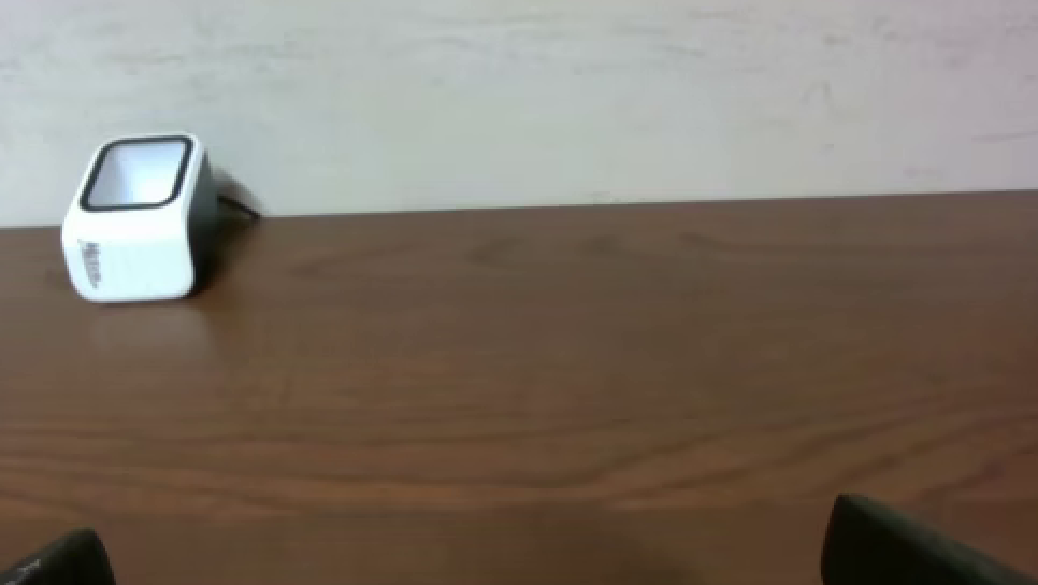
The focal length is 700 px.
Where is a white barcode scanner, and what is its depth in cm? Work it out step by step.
Position in the image: (138, 237)
Endpoints: (65, 218), (215, 218)
Span in pixels = 215 − 65 = 150 px
Real span ≈ 10.3 cm
Depth = focal length × real span ÷ span in pixels = 700 × 10.3 ÷ 150 = 48.1 cm
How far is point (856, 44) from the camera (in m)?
0.530
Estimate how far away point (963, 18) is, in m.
0.519
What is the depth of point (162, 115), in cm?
57.3
